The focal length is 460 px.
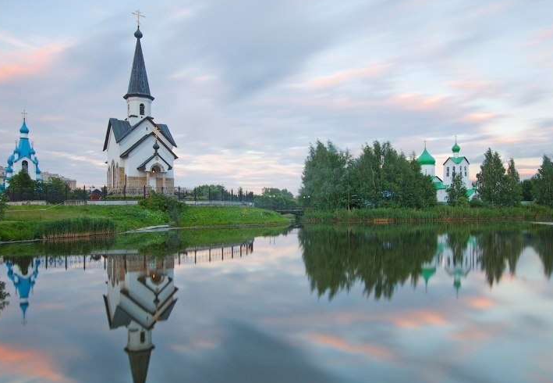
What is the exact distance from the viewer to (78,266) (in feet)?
50.0

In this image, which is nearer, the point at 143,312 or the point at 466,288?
the point at 143,312

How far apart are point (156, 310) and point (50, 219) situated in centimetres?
2313

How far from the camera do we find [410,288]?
1130cm

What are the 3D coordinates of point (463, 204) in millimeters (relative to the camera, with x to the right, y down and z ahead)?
(24888, 1752, 62131)

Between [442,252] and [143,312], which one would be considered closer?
[143,312]

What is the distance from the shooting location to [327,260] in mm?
16783

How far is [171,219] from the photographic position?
38495 millimetres

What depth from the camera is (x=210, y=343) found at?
6.90m

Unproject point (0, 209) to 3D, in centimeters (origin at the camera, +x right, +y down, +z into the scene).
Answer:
(-1170, 75, 1933)

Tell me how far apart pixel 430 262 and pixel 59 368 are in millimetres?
13305

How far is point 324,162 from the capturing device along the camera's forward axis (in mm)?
55972

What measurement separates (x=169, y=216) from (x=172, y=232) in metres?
6.06

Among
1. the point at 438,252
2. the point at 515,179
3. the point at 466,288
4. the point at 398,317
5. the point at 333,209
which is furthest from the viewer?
the point at 515,179

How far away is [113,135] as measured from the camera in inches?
1834

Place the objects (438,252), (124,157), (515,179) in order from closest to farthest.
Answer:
(438,252) → (124,157) → (515,179)

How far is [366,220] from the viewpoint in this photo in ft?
165

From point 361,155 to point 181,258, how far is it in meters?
42.5

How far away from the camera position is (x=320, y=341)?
6.94 m

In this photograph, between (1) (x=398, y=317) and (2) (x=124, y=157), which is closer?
(1) (x=398, y=317)

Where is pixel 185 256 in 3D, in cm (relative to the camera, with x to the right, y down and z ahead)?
(-362, 259, 1817)

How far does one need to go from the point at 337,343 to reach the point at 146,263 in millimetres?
10405

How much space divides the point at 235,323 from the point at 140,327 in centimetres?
164
